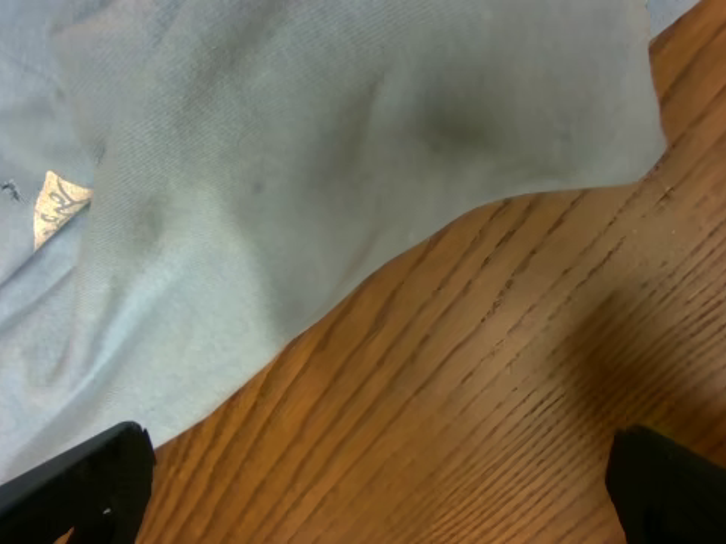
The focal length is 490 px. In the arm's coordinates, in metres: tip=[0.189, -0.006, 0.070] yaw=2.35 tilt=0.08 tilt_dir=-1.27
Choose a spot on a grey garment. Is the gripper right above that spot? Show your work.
Grey garment: at (285, 130)
Where the gripper would land: (397, 281)
Error right in the image ≈ -0.036 m
Error up in the image ≈ 0.050 m
Image right, in the arm's axes = (cos(yaw), sin(yaw)) = (cos(2.35), sin(2.35)) = (-0.703, 0.711)
Image up, in the arm's axes = (-sin(yaw), cos(yaw)) = (-0.711, -0.703)
Move = error right * image right + error up * image up = -0.036 * (-0.703, 0.711) + 0.050 * (-0.711, -0.703) = (-0.010, -0.061) m
New position = tip + move = (0.189, -0.006) + (-0.010, -0.061) = (0.179, -0.067) m
Distance to move = sqrt((-0.010)^2 + (-0.061)^2) = 0.062 m
Lined up (within 0.02 m)? 0.062 >= 0.02, so no
